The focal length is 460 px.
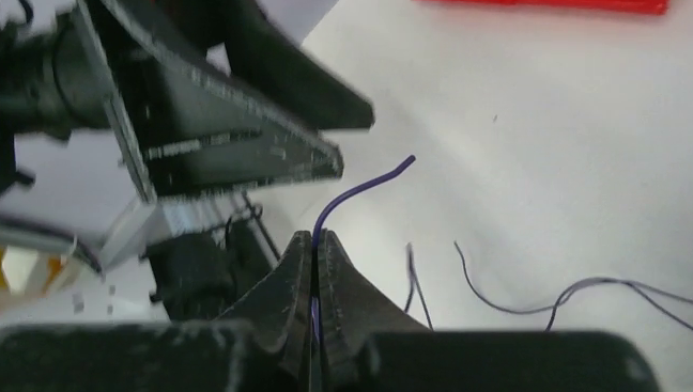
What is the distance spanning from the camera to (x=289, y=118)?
18.0cm

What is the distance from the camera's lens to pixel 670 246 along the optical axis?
349 millimetres

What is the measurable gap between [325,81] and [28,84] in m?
0.14

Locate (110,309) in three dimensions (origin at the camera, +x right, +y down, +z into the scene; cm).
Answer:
(-21.0, 10.1, 40.0)

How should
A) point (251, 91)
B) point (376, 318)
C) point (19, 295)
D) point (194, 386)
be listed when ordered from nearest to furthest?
point (194, 386) → point (376, 318) → point (251, 91) → point (19, 295)

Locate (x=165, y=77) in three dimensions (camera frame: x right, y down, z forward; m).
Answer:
(-0.072, -0.047, 0.178)

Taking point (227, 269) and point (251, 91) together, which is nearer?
point (251, 91)

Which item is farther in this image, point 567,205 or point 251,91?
point 567,205

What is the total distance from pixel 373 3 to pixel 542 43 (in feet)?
0.73

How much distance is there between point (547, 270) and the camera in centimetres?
38.7

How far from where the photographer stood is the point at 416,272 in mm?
446

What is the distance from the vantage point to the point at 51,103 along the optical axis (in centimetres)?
21.5

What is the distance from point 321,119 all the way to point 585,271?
0.846 ft

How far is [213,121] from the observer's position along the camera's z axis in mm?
183

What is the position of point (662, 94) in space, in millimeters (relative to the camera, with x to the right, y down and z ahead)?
(252, -82, 379)

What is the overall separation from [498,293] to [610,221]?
10.4 centimetres

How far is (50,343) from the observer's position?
0.103 ft

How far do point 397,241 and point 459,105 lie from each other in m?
0.15

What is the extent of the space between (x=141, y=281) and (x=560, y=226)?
373 millimetres

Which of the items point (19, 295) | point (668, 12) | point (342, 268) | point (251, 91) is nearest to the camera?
point (342, 268)

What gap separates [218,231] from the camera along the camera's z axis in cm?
59.5

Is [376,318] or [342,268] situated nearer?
[376,318]

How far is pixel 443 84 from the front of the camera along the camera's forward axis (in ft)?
1.60
